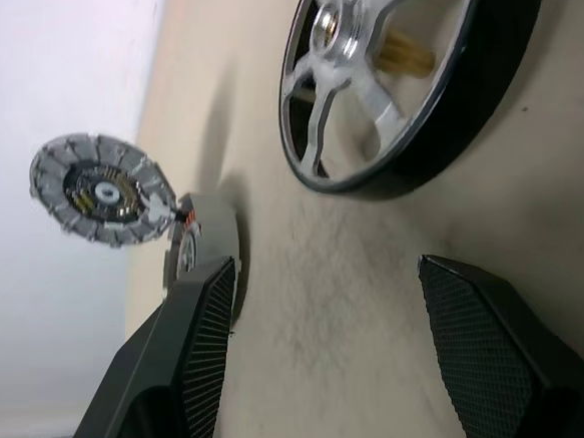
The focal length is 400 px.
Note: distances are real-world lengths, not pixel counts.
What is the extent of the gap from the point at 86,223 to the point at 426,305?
9.91 inches

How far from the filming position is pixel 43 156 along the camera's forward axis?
239mm

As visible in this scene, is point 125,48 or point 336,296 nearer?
point 336,296

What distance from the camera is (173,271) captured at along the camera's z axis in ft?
0.941

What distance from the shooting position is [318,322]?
0.507ft

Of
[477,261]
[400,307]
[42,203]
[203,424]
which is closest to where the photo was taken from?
[203,424]

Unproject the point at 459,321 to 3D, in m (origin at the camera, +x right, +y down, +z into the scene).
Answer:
(0.035, 0.021, 0.082)

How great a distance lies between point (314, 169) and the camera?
0.125 meters

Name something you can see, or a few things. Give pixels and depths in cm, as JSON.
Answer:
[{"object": "shiny silver metal spoked rotor", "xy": [372, 93], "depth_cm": 10.4}]

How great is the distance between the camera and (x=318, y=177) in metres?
0.123

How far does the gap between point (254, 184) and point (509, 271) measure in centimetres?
15.8

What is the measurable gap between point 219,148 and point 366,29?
0.209m

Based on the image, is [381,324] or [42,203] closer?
[381,324]

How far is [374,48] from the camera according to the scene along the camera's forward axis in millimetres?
103

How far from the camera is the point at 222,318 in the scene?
9.0 cm

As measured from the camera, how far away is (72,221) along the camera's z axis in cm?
27.5

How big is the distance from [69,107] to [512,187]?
0.800m

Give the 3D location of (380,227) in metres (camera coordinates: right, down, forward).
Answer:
(0.028, 0.003, 0.129)
